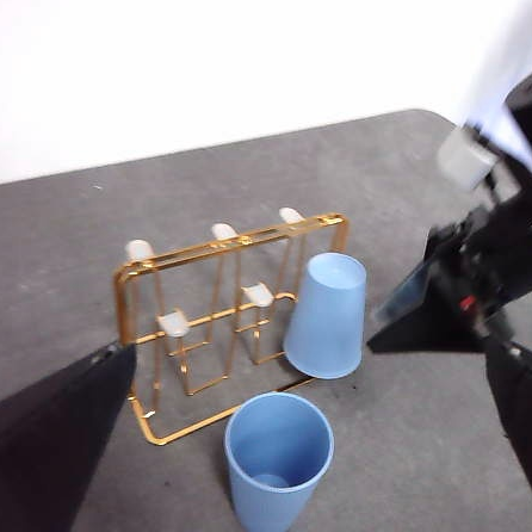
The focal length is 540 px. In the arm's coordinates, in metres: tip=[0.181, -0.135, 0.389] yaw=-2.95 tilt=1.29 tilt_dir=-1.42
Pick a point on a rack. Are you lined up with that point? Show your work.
Rack: at (228, 242)
Where the gripper would land if lowered straight down: below the picture
Gap right in the picture ≈ -0.044 m
Gap up in the picture ≈ 0.312 m
Picture right, in the arm's axes = (cos(yaw), sin(yaw)) = (cos(-2.95), sin(-2.95)) = (-0.982, -0.190)
Picture up, in the arm's axes = (-sin(yaw), cos(yaw)) = (0.190, -0.982)
Move = gap right × picture right + gap up × picture up = -0.044 × (-0.982, -0.190) + 0.312 × (0.190, -0.982) = (0.102, -0.298) m
New position = tip + move = (0.181, -0.135) + (0.102, -0.298) = (0.283, -0.433) m
Length of the move = √(0.102² + (-0.298)²) = 0.315 m
Lined up (within 0.02 m)? 0.315 ≥ 0.02, so no
